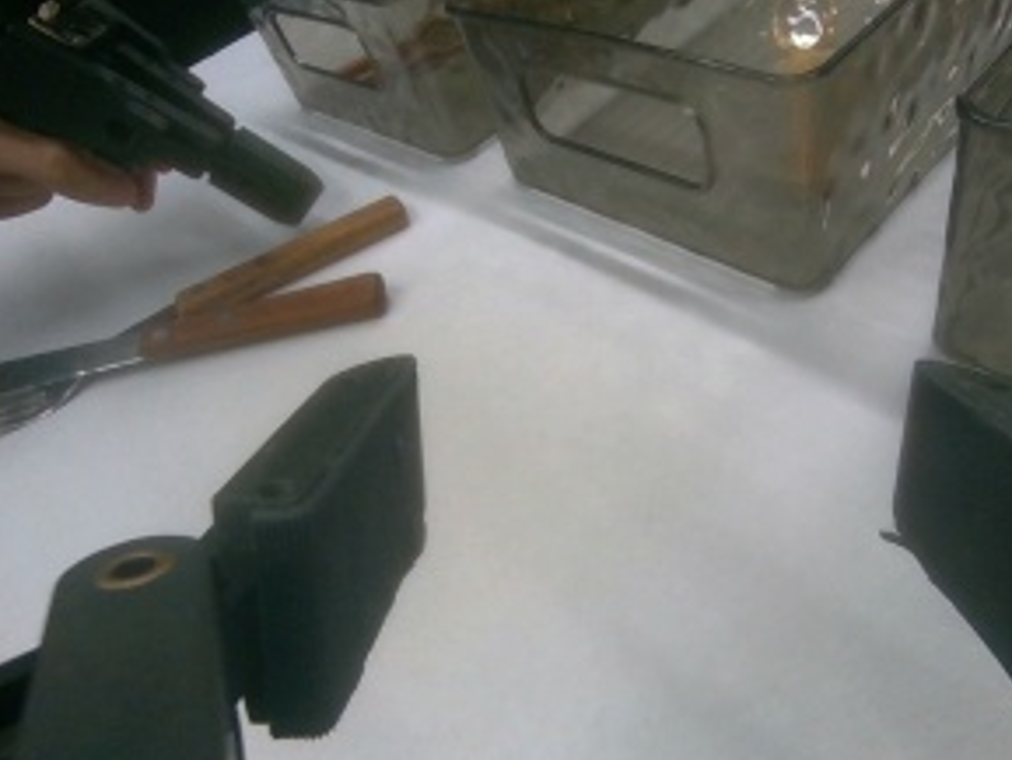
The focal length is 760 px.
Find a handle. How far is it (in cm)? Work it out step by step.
Location: (376, 222)
Edges: (181, 312), (400, 210)
Apparent size = √((400 − 181)² + (312 − 210)²) = 242 px
Actual size ≈ 9.5 cm
Distance = focal length × actual size ÷ apparent size = 760 × 9.5 ÷ 242 = 29.8 cm
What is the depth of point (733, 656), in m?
0.174
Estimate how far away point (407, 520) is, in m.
0.092
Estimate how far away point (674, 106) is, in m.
0.228
